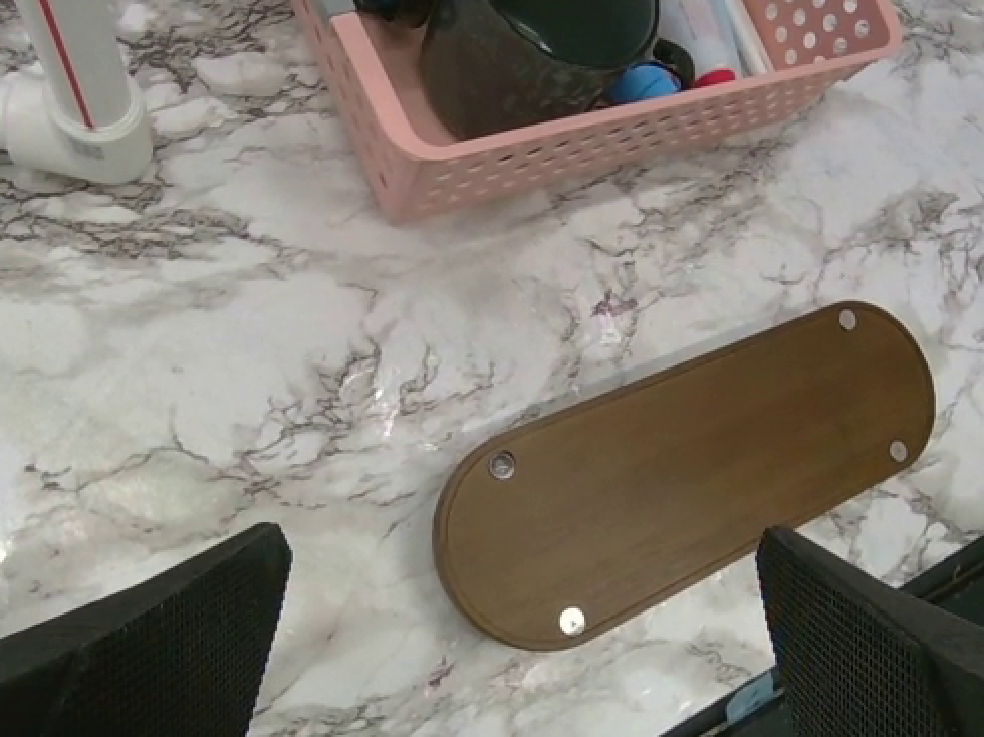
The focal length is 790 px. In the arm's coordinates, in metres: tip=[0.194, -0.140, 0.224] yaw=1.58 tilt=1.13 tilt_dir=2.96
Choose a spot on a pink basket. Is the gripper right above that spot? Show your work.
Pink basket: at (824, 23)
Spot straight below the gripper: (360, 584)
Offset right in the picture ~ 0.235 m
Offset up in the picture ~ 0.314 m
Picture right, in the arm's axes = (cos(yaw), sin(yaw)) = (cos(1.58), sin(1.58)) = (-0.009, 1.000)
Picture up, in the arm's axes = (-sin(yaw), cos(yaw)) = (-1.000, -0.009)
Move = offset right * picture right + offset up * picture up = 0.235 * (-0.009, 1.000) + 0.314 * (-1.000, -0.009) = (-0.316, 0.232) m
Target = tip + move = (0.194, -0.140) + (-0.316, 0.232) = (-0.122, 0.092) m
Distance to move = sqrt((-0.316)**2 + 0.232**2) = 0.392 m
Lined up (within 0.02 m)? 0.392 >= 0.02, so no
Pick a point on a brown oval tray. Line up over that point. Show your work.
Brown oval tray: at (611, 503)
Spot straight below the gripper: (360, 584)
Offset right in the picture ~ 0.109 m
Offset up in the picture ~ 0.038 m
Picture right, in the arm's axes = (cos(yaw), sin(yaw)) = (cos(1.58), sin(1.58)) = (-0.009, 1.000)
Picture up, in the arm's axes = (-sin(yaw), cos(yaw)) = (-1.000, -0.009)
Move = offset right * picture right + offset up * picture up = 0.109 * (-0.009, 1.000) + 0.038 * (-1.000, -0.009) = (-0.039, 0.109) m
Target = tip + move = (0.194, -0.140) + (-0.039, 0.109) = (0.155, -0.031) m
Distance to move = sqrt((-0.039)**2 + 0.109**2) = 0.116 m
Lined up already (within 0.02 m)? 0.116 >= 0.02, so no
